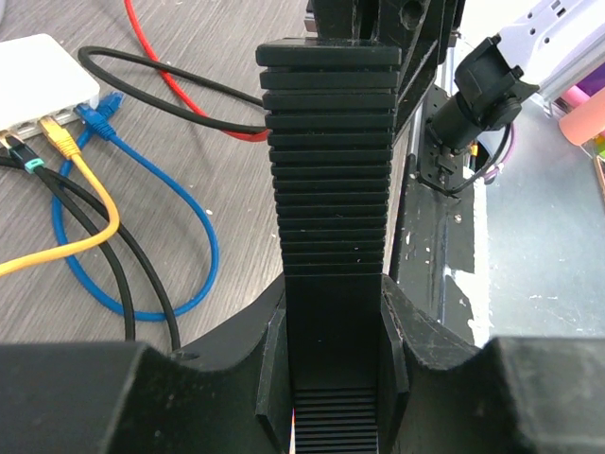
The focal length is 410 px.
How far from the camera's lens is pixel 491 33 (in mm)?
714

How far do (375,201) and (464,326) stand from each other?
15.56 inches

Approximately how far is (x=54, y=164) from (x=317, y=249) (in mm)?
319

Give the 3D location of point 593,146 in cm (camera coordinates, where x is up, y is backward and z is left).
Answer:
(16.6, -77.6, -59.5)

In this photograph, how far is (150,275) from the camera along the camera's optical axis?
1.044 ft

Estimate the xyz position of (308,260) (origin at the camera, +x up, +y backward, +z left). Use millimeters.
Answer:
(-8, -97, -2)

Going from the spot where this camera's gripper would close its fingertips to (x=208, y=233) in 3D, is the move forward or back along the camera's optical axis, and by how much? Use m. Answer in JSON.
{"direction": "forward", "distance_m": 0.199}

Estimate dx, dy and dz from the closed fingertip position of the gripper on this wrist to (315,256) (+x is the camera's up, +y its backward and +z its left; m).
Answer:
(0.012, 0.052, 0.008)

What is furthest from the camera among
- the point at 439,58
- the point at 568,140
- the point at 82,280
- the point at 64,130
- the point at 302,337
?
the point at 568,140

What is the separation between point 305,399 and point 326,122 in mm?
74

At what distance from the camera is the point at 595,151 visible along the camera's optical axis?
2.523ft

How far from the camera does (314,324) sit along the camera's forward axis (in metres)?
0.103

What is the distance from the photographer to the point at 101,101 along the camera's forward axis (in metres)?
0.370

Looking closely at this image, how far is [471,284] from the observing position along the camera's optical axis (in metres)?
0.465

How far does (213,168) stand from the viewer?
39.7 cm

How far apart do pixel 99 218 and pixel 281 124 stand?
29.4cm

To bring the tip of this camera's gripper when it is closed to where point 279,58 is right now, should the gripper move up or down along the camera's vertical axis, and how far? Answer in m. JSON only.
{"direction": "up", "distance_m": 0.051}

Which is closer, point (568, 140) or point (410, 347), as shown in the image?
point (410, 347)

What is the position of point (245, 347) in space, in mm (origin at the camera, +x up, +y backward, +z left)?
(-23, -78, 11)

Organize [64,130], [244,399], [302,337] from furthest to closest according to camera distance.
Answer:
[64,130]
[302,337]
[244,399]

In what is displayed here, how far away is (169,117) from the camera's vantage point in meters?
0.403

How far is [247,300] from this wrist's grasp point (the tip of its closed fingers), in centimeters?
21.6

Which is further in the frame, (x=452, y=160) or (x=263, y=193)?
(x=452, y=160)

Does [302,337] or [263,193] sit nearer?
[302,337]

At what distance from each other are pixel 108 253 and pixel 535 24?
45.3 cm

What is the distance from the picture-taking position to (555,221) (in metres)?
0.604

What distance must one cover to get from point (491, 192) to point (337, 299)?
1.769ft
